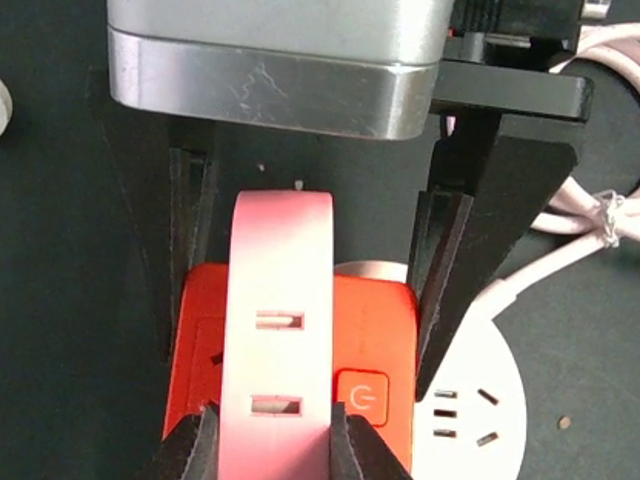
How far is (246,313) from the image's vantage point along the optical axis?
9.3 cm

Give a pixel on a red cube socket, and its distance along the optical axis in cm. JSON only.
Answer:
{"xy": [376, 334], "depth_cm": 14.8}

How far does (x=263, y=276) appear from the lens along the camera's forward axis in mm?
96

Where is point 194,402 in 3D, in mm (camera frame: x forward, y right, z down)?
(139, -29, 38)

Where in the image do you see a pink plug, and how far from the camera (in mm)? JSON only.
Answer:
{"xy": [276, 373], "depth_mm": 90}

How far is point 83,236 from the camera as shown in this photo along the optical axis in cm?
23.7

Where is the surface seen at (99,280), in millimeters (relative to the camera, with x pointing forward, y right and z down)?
(233, -88, 16)

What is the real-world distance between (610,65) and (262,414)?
24.9 cm

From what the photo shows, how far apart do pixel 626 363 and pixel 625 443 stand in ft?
0.099

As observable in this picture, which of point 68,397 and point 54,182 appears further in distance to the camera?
point 54,182

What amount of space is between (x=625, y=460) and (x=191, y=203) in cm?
19.3

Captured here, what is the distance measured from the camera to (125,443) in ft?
0.717

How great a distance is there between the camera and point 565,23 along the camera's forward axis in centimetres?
12.5

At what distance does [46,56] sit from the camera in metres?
0.257

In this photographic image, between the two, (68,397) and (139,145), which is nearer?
(139,145)

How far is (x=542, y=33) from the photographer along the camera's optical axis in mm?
125

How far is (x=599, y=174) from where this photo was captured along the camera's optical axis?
0.872ft

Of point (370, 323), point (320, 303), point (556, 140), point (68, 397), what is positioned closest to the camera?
point (320, 303)

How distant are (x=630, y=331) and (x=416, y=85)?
8.17 inches
